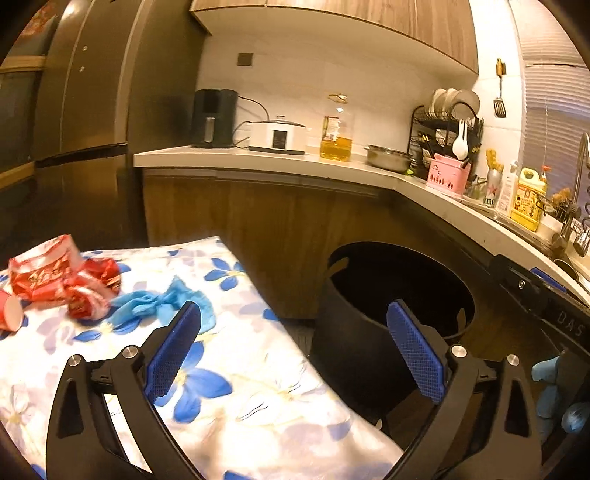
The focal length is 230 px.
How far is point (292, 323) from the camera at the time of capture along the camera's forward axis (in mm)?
1081

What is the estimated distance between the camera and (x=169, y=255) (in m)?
0.423

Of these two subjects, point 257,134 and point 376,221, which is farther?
point 257,134

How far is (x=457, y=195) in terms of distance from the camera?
0.653 metres

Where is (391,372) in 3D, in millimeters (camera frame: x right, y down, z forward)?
(109, 146, 207)

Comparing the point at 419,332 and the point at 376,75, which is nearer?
the point at 419,332

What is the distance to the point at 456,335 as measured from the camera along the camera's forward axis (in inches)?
7.04

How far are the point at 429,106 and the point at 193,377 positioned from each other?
141.4cm

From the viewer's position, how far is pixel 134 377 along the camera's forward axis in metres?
0.050

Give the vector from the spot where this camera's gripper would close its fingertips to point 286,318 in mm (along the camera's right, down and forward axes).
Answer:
(-32, 340, 935)

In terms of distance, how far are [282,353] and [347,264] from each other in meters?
0.192

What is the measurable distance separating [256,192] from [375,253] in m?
0.517

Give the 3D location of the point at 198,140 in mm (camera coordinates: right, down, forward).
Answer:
(-443, -471, 927)

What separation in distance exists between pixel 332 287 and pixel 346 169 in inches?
22.84

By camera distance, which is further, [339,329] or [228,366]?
[339,329]

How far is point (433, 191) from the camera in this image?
0.606 metres

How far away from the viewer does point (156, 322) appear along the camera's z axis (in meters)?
0.234

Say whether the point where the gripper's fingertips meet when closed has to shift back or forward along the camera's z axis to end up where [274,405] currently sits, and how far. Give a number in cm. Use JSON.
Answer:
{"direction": "forward", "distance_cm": 4.6}

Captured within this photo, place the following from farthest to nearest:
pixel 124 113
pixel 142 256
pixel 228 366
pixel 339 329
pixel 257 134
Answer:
pixel 257 134 > pixel 124 113 > pixel 142 256 > pixel 339 329 > pixel 228 366

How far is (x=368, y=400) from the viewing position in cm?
24.5

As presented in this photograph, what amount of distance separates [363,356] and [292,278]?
72.2 cm

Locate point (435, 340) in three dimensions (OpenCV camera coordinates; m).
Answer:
(0.056, 0.039, 0.071)

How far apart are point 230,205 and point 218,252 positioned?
37.4 centimetres

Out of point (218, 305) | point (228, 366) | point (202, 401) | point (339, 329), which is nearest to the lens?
point (202, 401)

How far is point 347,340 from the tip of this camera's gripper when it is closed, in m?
0.137

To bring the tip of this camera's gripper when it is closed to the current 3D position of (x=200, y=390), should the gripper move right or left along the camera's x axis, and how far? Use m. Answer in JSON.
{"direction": "left", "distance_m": 0.090}

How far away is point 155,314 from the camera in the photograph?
0.242m
